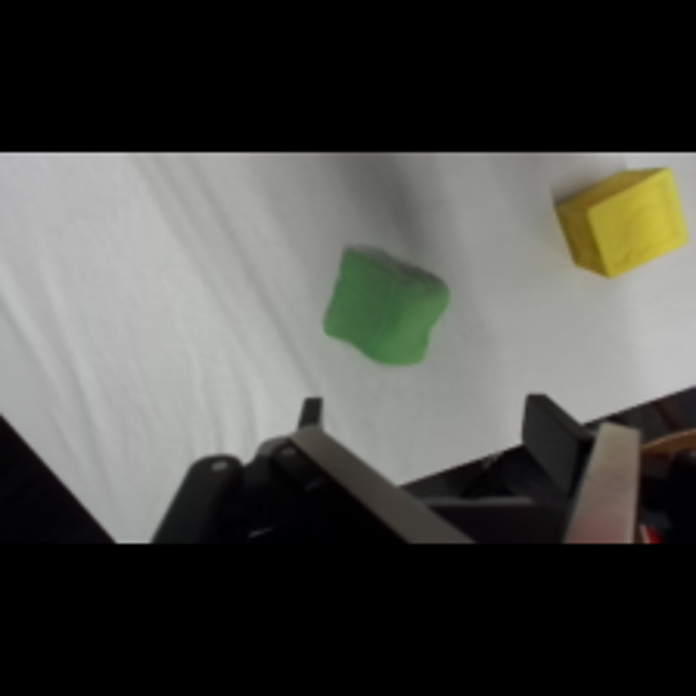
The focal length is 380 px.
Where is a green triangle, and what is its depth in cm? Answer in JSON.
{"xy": [383, 306], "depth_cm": 29.8}
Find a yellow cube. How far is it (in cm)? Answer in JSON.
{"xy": [626, 222], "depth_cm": 26.3}
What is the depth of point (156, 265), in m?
0.342
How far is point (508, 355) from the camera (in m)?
0.358
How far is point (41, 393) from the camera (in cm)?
39.9
